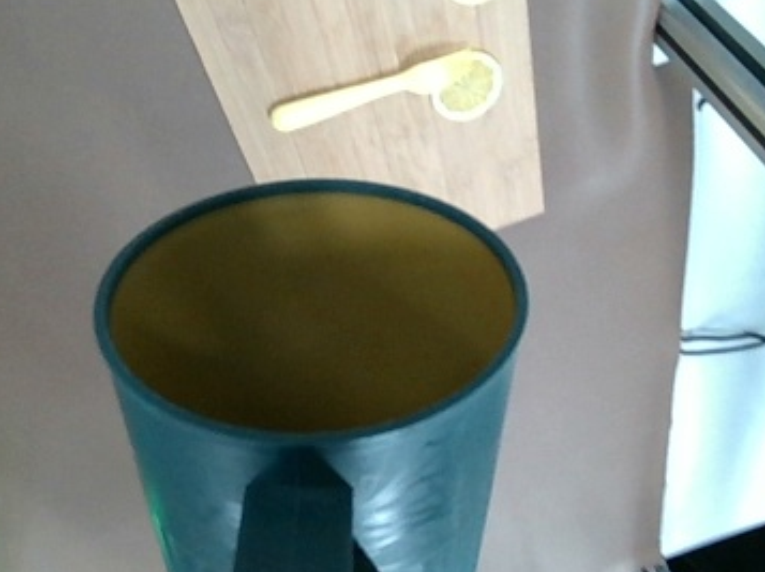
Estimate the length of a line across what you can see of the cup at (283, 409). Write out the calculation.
Actual size ≈ 7.1 cm
Edge pixels: (116, 386), (498, 440)
Apparent size = √((498 − 116)² + (440 − 386)²) = 386 px
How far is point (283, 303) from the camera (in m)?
0.20
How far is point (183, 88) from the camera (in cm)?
61.2
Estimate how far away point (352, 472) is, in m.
0.14
